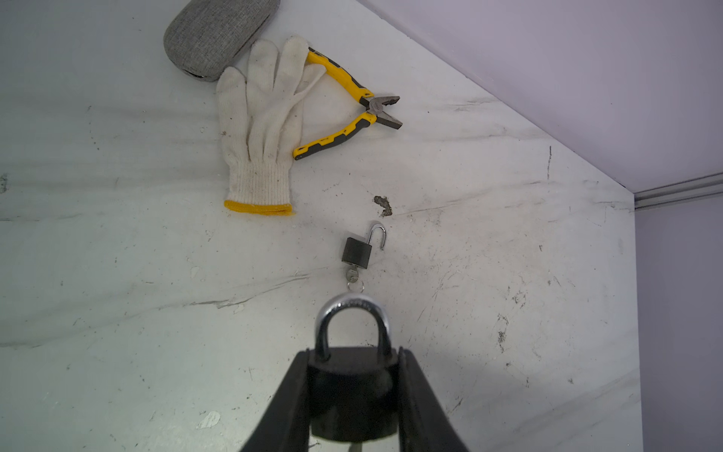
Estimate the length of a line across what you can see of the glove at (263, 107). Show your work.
Physical size ≈ 20.1 cm
Endpoints: (238, 210), (278, 50)
Size in pixels = √((278 - 238)² + (210 - 50)²) = 165 px
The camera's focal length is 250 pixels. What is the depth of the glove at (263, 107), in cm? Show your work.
Distance from the camera = focal length × physical size / size in pixels = 250 × 20.1 / 165 = 30.5 cm
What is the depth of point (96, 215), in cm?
23.3
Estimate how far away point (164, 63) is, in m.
0.276
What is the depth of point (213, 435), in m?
0.235
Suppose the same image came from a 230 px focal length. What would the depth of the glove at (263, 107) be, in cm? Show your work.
Distance from the camera = focal length × physical size / size in pixels = 230 × 20.1 / 165 = 28.0 cm
